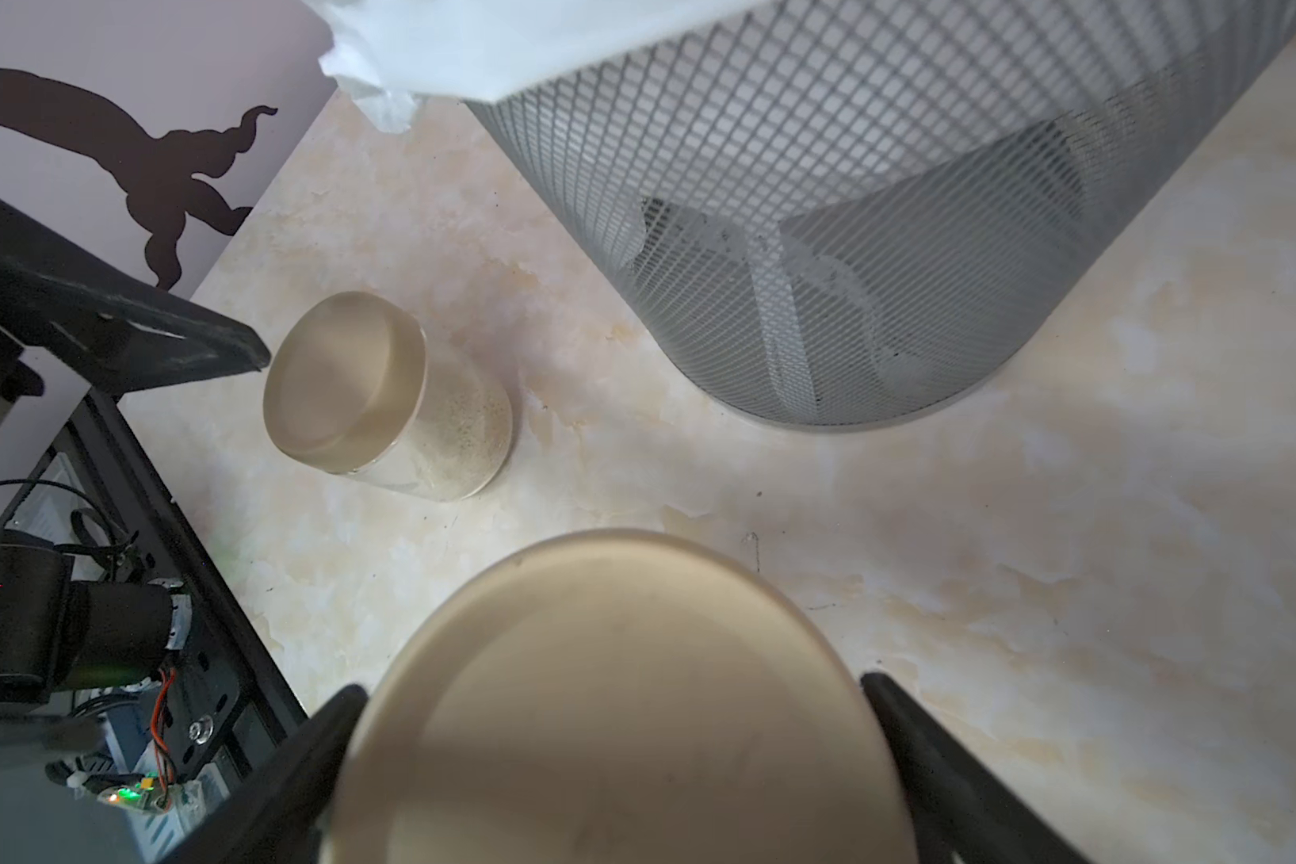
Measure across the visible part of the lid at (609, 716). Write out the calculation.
True size ≈ 7.9 cm
Edges: (362, 716), (873, 716)
Apparent size = 873 - 362 = 511 px
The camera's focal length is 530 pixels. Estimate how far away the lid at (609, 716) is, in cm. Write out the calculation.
Distance = focal length × true size / apparent size = 530 × 7.9 / 511 = 8.2 cm
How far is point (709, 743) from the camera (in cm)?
8.2
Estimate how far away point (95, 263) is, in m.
0.150
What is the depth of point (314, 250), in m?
0.486
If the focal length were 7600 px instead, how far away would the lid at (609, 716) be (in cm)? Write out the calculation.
Distance = focal length × true size / apparent size = 7600 × 7.9 / 511 = 117.5 cm
